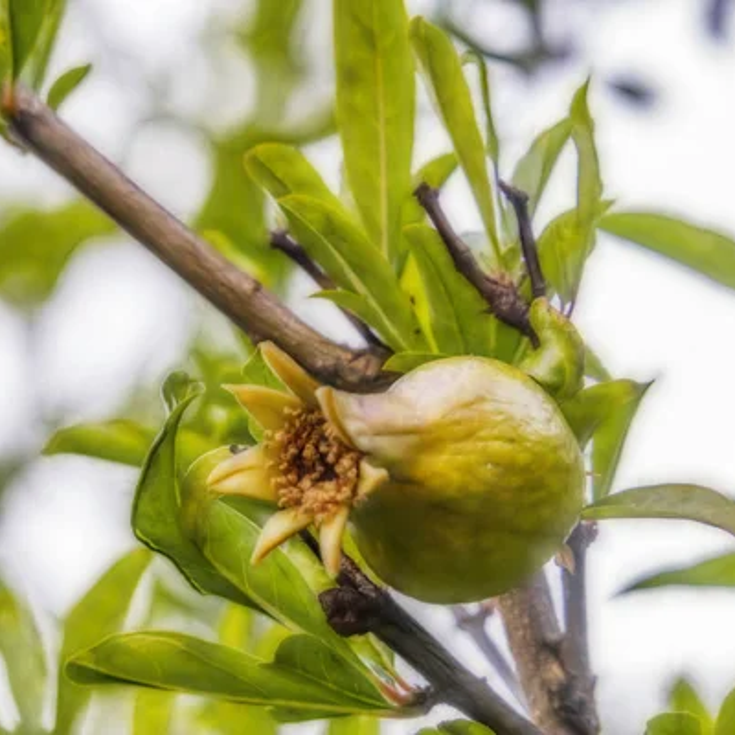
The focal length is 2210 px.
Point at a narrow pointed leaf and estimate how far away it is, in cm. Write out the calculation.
Pixel: (456, 114)
Edges: (421, 19), (498, 243)
Span in pixels = √((498 - 421)² + (243 - 19)²) = 237 px
True span ≈ 4.1 cm
Depth = focal length · true span / span in pixels = 2210 · 4.1 / 237 = 38.2 cm
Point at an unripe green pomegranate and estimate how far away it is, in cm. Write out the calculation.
Pixel: (418, 473)
Edges: (219, 465), (579, 495)
Span in pixels = √((579 - 219)² + (495 - 465)²) = 361 px
True span ≈ 5.4 cm
Depth = focal length · true span / span in pixels = 2210 · 5.4 / 361 = 33.1 cm
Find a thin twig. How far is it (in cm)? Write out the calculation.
Pixel: (474, 272)
Edges: (416, 190), (537, 346)
Span in pixels = √((537 - 416)² + (346 - 190)²) = 197 px
True span ≈ 3.3 cm
Depth = focal length · true span / span in pixels = 2210 · 3.3 / 197 = 37.0 cm
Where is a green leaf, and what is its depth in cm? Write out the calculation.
Pixel: (206, 671)
Edges: (74, 656), (386, 704)
Span in pixels = √((386 - 74)² + (704 - 656)²) = 316 px
True span ≈ 5.1 cm
Depth = focal length · true span / span in pixels = 2210 · 5.1 / 316 = 35.7 cm
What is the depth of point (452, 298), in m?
0.376
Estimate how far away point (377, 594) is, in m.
0.334
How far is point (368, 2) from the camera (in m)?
0.393
